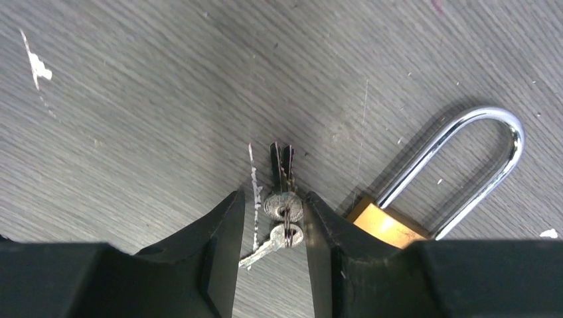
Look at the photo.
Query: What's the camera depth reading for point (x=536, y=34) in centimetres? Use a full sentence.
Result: The scene depth at point (x=536, y=34) is 12.2 centimetres.
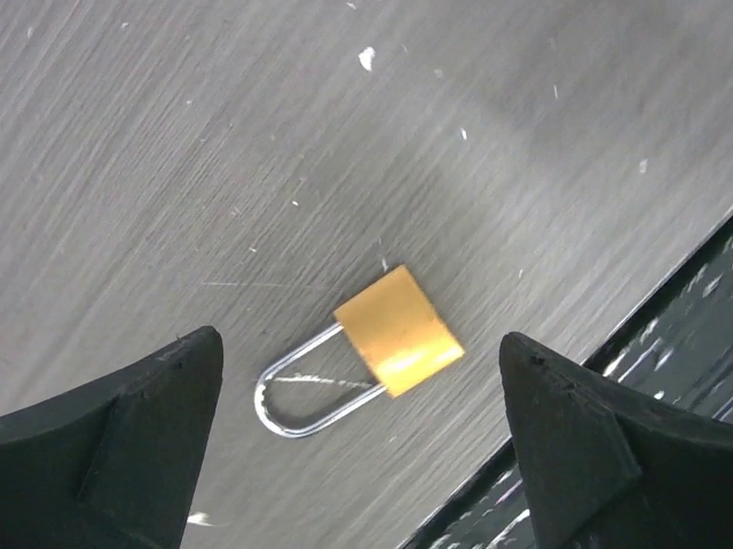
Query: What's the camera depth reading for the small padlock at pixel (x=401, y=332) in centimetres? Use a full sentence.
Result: The scene depth at the small padlock at pixel (x=401, y=332) is 25.0 centimetres.
